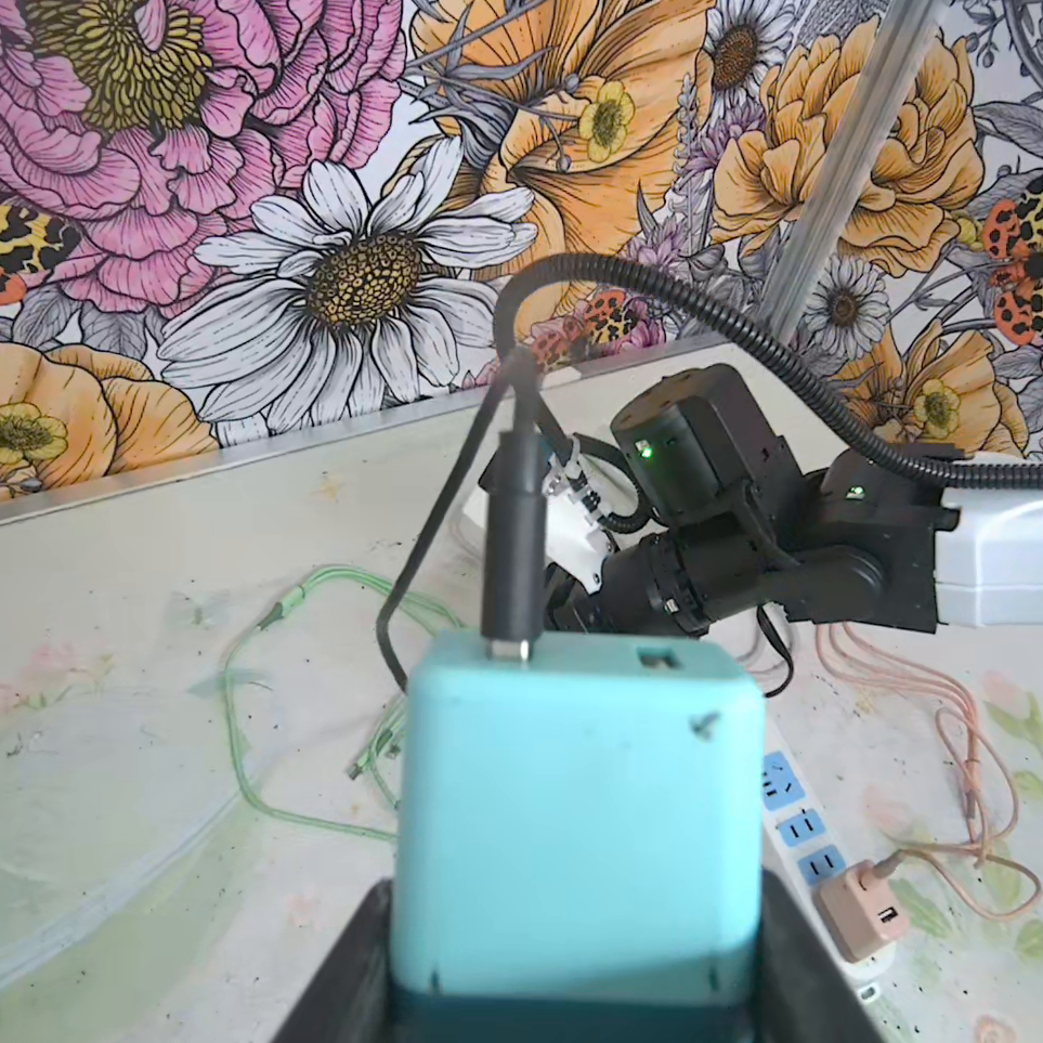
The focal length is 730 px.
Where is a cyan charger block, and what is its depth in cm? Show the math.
Position in the image: (574, 898)
Edge pixels: (398, 861), (759, 876)
Apparent size = sqrt((759 - 398)^2 + (876 - 861)^2) = 361 px
True size: about 4.0 cm
Depth = focal length * true size / apparent size = 730 * 4.0 / 361 = 8.1 cm
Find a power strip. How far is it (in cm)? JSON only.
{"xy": [798, 844], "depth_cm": 49.4}
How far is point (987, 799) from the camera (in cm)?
57.9
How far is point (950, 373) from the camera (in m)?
0.827
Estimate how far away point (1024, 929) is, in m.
0.519
